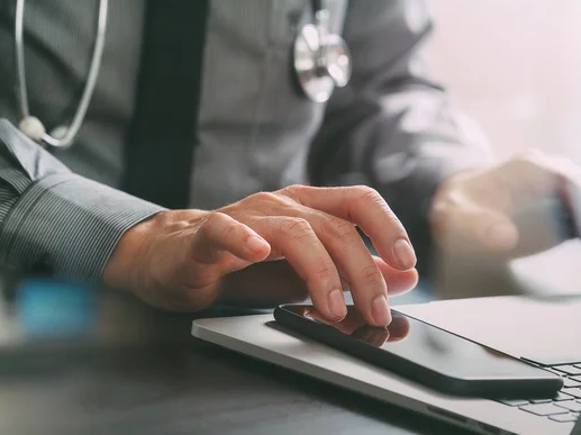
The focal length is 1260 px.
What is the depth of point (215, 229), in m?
0.680
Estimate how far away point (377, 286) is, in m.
0.675
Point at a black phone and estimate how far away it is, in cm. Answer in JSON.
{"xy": [425, 354], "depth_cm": 59.5}
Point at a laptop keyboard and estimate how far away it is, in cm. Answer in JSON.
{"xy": [568, 392], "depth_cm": 59.3}
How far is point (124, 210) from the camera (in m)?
0.848
